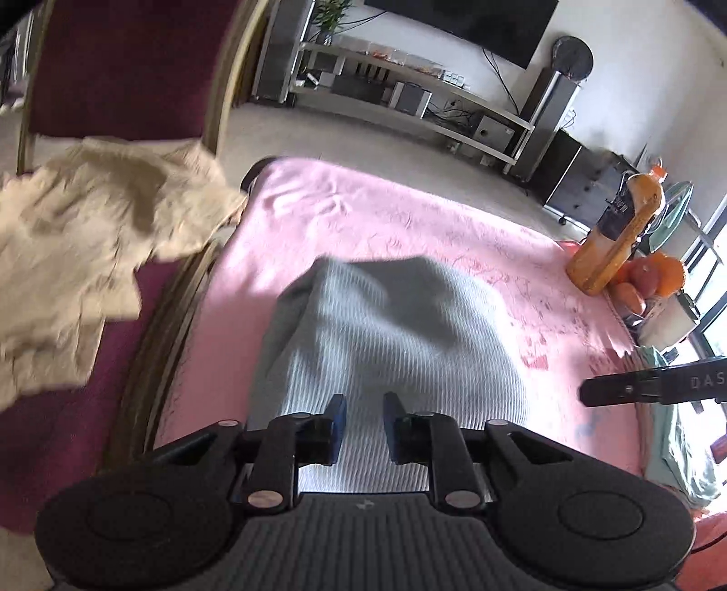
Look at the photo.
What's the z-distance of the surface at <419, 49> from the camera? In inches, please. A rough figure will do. 67 in.
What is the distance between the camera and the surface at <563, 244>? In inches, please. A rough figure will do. 26 in.
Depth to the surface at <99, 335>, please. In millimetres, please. 161 mm.
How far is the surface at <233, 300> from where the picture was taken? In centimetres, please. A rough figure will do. 29 cm.
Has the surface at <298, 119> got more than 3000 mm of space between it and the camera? No.
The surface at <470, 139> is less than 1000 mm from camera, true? No.
